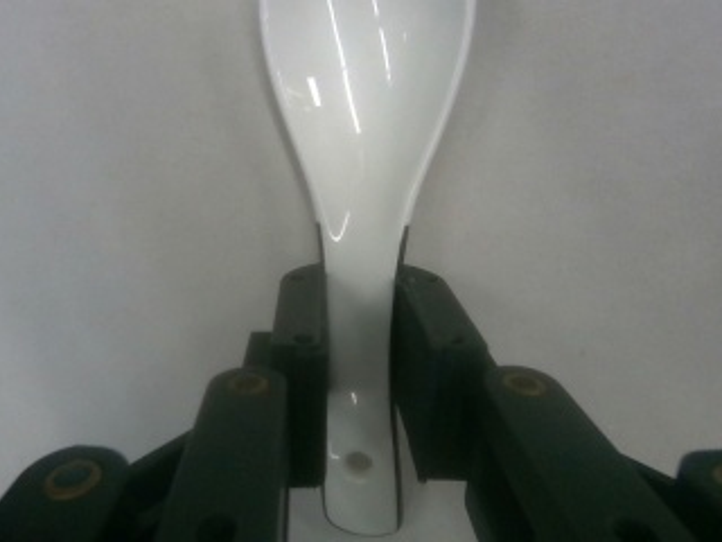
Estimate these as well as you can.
[request] Could you work out the distance between pixel [64, 229] and the glossy white ceramic soup spoon at [362, 145]? (Unit: cm) No need to be exact.
[reply] 8
[request] Let me know the depth of pixel [529, 306]. (Unit: cm) No need to be exact.
[reply] 11
[request] For the log: distance between pixel [644, 509] and pixel [174, 132]? (Unit: cm) No need to be exact.
[reply] 11
[request] Which would the camera see as farther away: the glossy white ceramic soup spoon at [362, 145] or pixel [174, 132]?
[reply] pixel [174, 132]
